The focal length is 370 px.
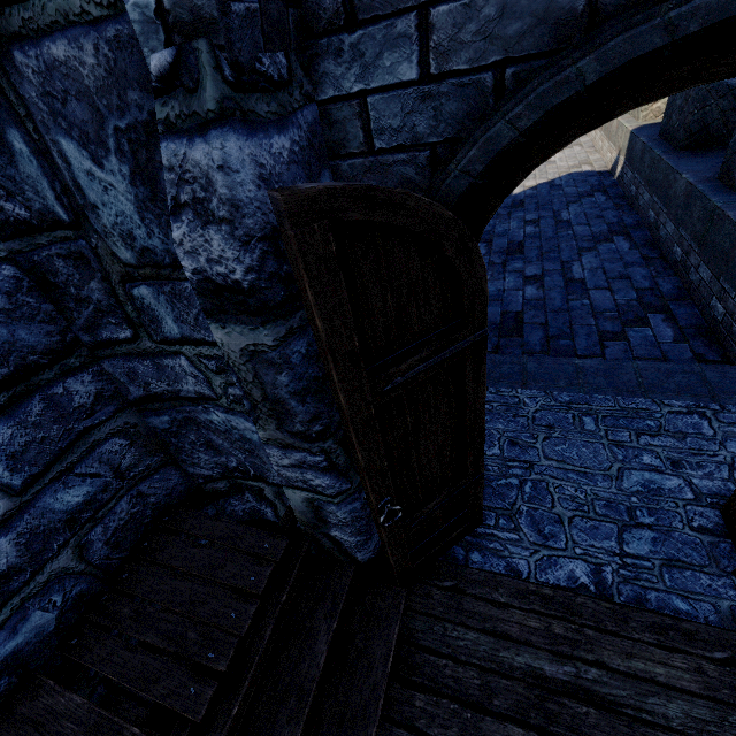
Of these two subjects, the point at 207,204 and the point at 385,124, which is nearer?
the point at 207,204

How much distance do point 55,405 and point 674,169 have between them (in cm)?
773

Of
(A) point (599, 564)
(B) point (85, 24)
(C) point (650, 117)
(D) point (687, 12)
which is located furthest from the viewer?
(C) point (650, 117)

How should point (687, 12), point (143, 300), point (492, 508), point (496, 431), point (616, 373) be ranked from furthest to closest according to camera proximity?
point (616, 373)
point (496, 431)
point (492, 508)
point (143, 300)
point (687, 12)

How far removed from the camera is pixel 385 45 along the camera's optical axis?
1.23 meters

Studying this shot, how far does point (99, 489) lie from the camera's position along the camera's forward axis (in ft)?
7.61

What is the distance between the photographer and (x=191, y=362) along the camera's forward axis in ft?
6.79

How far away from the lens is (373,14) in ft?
3.92

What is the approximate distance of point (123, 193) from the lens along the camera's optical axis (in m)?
1.47

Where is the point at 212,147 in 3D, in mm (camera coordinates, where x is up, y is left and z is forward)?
(633, 448, 1058)

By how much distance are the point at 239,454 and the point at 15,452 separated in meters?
1.17

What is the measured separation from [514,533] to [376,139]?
8.99ft

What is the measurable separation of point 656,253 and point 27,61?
7160 mm

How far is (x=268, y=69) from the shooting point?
1132 mm

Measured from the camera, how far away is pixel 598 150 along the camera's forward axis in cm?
1068

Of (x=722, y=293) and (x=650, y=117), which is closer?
(x=722, y=293)

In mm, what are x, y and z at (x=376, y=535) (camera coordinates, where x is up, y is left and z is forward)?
(-1137, -59, 2500)

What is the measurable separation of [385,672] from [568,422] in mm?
2544

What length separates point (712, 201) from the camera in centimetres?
431

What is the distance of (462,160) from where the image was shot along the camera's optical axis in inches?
50.2

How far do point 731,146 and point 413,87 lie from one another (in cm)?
562

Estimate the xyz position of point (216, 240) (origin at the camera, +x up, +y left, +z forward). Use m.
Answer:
(0.40, 0.48, 1.16)

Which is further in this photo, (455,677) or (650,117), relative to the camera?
(650,117)
